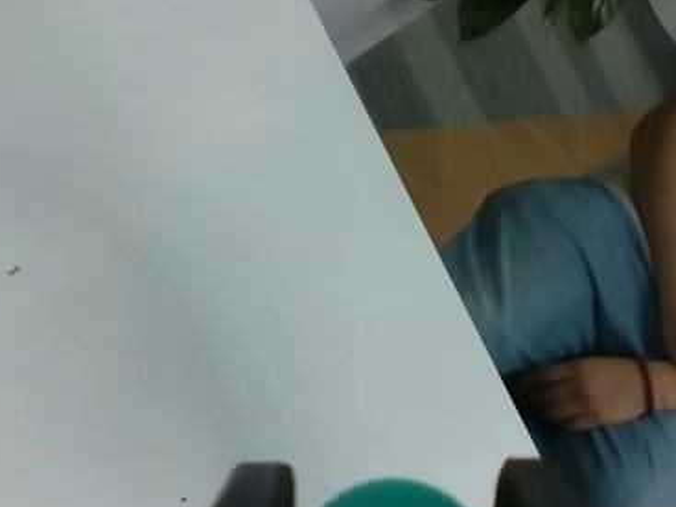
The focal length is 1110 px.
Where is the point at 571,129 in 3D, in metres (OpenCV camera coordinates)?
(0.600, -0.316, 2.860)

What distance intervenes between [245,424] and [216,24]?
0.260m

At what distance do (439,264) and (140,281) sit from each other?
268 mm

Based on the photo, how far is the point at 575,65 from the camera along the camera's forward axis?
3.096m

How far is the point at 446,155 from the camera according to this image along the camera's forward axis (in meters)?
2.291

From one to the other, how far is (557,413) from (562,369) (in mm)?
51

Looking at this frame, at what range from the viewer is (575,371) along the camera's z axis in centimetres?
126.5

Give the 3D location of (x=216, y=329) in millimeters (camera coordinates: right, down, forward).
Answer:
(-60, 37, 554)

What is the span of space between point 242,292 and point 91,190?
9.6cm

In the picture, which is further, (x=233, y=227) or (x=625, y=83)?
(x=625, y=83)

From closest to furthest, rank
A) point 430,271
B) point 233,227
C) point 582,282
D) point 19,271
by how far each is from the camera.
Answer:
point 19,271 < point 233,227 < point 430,271 < point 582,282

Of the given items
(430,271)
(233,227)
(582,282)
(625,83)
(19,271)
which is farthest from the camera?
(625,83)

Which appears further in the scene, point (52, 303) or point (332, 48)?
point (332, 48)

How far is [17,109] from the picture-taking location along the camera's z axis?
521 millimetres

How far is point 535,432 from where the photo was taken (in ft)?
4.269

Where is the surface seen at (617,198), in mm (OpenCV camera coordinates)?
(351, -69, 1394)

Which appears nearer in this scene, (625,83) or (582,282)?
(582,282)

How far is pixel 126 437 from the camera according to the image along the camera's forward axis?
48.1 centimetres

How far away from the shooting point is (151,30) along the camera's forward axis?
0.626 metres

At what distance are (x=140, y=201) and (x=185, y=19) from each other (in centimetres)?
14.8

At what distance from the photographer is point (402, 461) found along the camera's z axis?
614 mm

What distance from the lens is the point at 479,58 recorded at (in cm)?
264.3

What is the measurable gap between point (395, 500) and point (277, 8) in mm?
652
